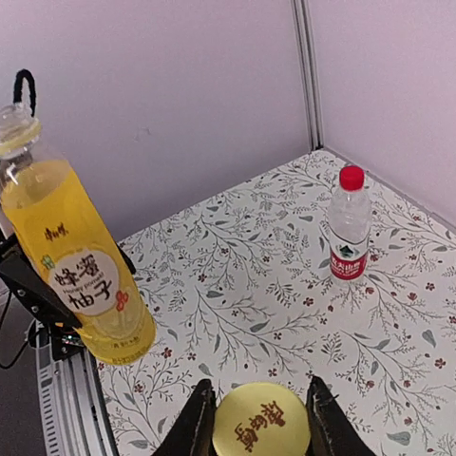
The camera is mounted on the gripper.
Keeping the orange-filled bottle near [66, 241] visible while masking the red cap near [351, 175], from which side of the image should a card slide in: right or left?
right
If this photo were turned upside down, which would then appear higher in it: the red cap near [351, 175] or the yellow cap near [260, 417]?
the yellow cap
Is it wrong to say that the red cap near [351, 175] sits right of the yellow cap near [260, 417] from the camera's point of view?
no
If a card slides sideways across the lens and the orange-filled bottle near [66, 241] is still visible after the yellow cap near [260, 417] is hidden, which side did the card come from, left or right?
right
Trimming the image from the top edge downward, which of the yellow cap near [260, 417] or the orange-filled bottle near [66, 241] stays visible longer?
the yellow cap
